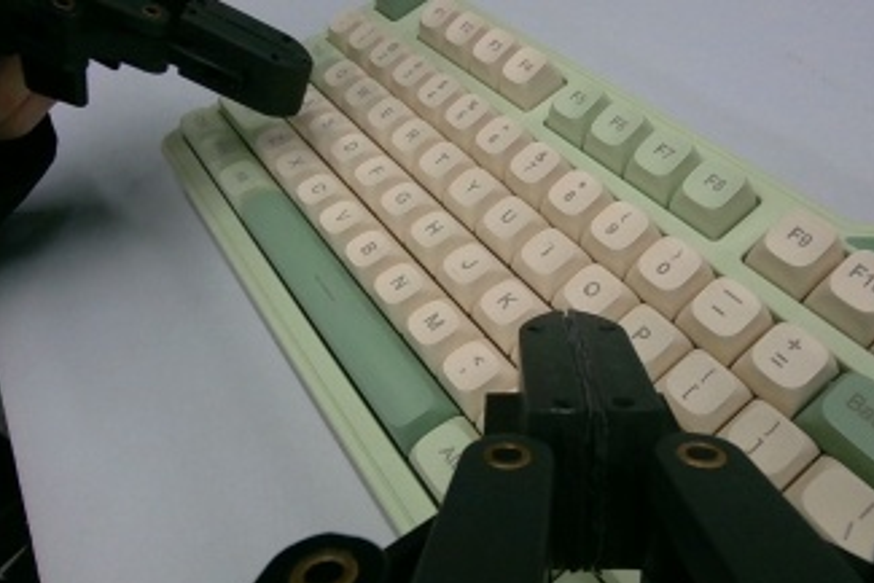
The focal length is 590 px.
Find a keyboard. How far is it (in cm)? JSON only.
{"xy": [480, 194], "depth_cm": 18.5}
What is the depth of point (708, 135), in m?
0.226
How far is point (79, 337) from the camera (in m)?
0.224
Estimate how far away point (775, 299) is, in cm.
14.9
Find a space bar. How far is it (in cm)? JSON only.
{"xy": [407, 398], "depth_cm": 15.4}
